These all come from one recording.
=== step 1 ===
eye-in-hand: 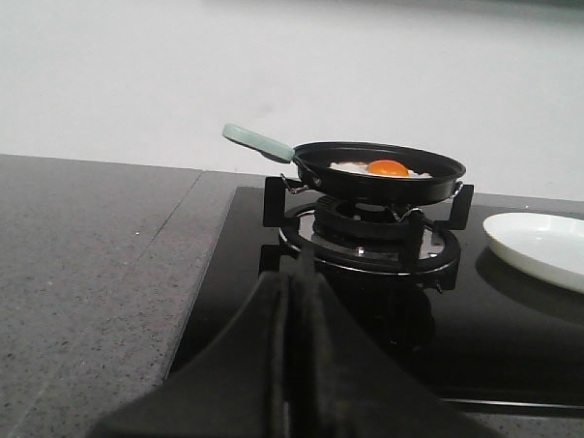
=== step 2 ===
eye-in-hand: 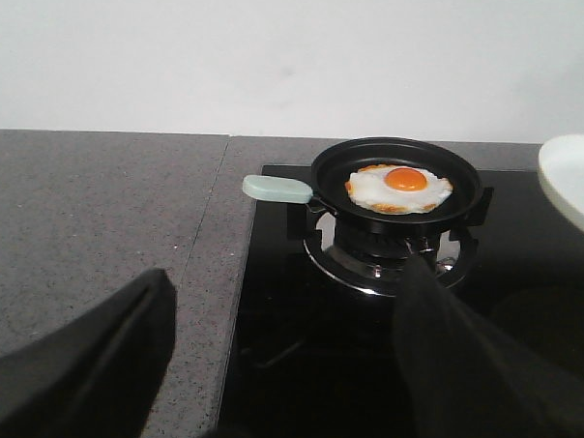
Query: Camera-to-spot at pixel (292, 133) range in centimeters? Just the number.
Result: 74.1
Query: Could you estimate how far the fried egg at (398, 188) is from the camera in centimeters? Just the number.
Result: 47.0
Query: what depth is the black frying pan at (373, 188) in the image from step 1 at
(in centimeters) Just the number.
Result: 38.6
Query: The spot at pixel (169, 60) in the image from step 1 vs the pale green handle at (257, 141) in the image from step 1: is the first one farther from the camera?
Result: yes
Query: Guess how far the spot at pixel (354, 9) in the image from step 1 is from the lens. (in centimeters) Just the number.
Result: 65.7
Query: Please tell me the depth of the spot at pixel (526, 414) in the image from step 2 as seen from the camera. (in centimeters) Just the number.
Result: 7.3
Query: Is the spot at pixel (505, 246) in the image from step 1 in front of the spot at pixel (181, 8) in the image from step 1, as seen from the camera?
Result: yes
